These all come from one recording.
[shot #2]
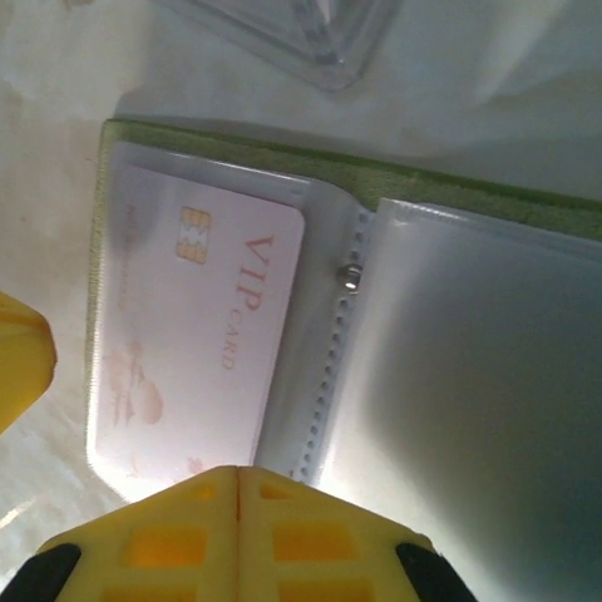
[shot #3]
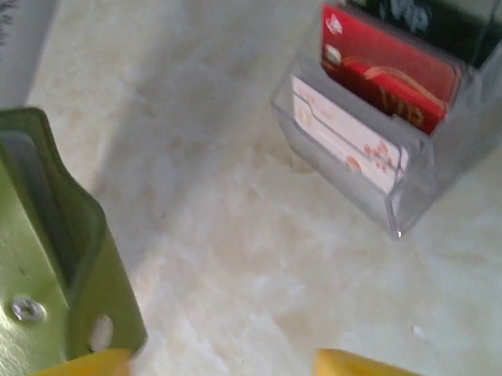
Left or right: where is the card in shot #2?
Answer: left
